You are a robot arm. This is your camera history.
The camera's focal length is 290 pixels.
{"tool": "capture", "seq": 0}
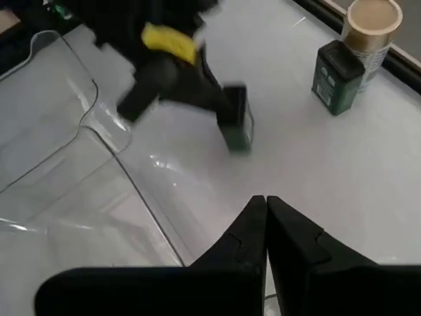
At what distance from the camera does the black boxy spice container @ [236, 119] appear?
13 inches.
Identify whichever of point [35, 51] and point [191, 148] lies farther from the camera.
Point [35, 51].
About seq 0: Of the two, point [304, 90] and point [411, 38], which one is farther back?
Point [411, 38].
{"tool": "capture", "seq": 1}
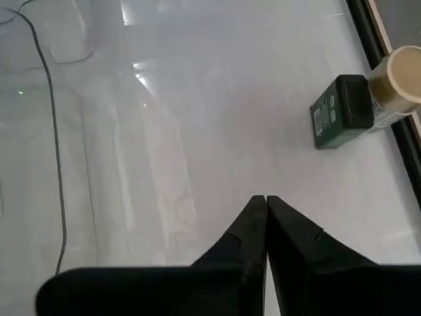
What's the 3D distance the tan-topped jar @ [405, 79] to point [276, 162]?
6 inches.
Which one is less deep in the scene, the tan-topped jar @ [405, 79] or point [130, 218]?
The tan-topped jar @ [405, 79].
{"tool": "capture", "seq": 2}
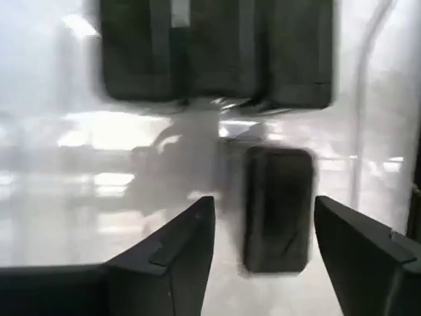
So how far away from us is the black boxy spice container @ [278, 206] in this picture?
4 inches.
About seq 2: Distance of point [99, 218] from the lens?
8 inches.
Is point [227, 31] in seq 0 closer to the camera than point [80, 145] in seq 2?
Nope.
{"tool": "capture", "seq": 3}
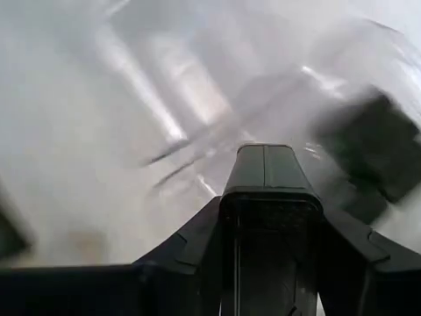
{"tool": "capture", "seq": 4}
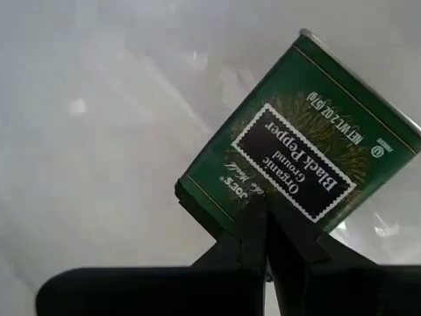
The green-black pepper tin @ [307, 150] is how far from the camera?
4 inches.
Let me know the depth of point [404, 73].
4 inches.
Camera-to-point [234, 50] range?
5 inches.
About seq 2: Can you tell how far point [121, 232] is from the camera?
8 inches.
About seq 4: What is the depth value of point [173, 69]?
5 inches.
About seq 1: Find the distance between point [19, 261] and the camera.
12 inches.
